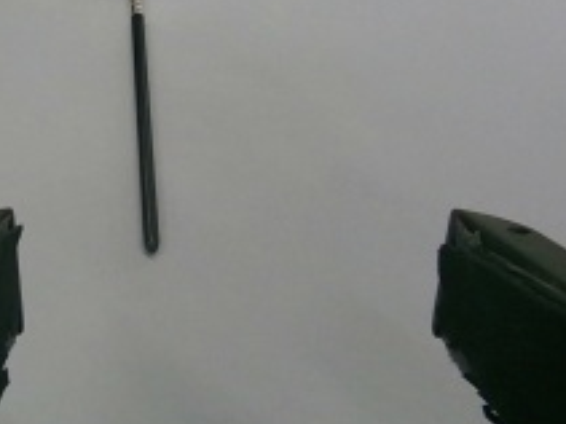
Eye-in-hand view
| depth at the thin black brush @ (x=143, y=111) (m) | 0.232 |
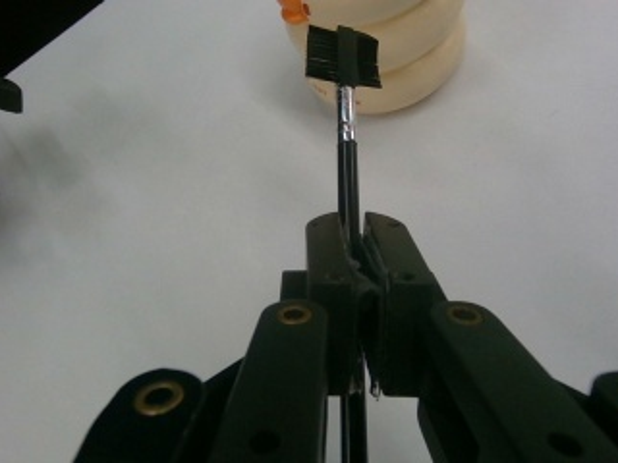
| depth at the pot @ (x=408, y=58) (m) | 0.223 |
